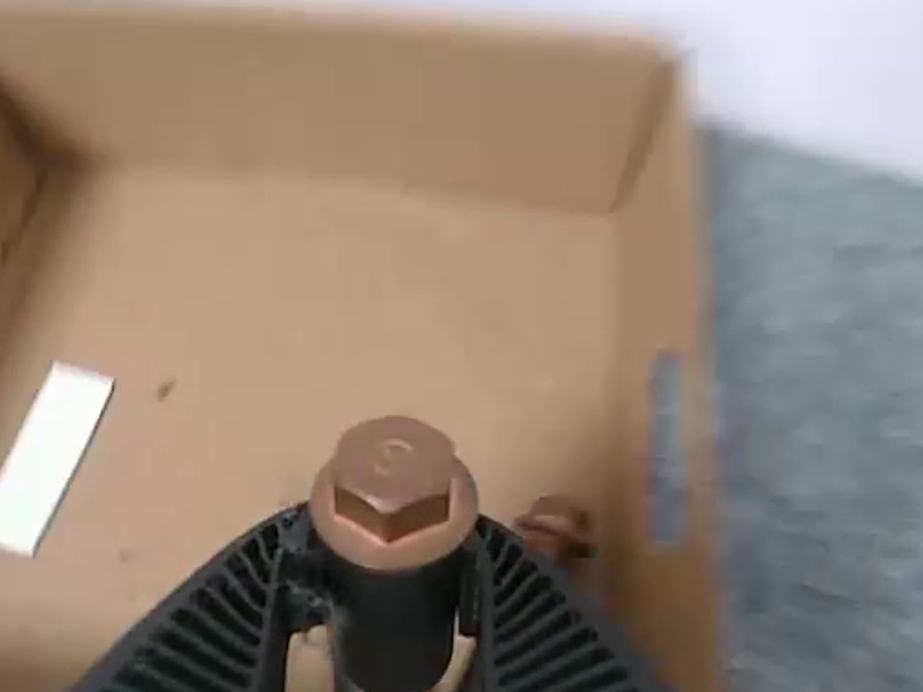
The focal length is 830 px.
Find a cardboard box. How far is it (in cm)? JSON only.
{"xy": [292, 298], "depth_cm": 24.8}
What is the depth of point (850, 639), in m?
0.214
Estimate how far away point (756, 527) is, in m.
0.226
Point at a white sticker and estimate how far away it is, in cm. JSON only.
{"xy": [43, 457], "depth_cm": 22.7}
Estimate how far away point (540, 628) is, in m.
0.101
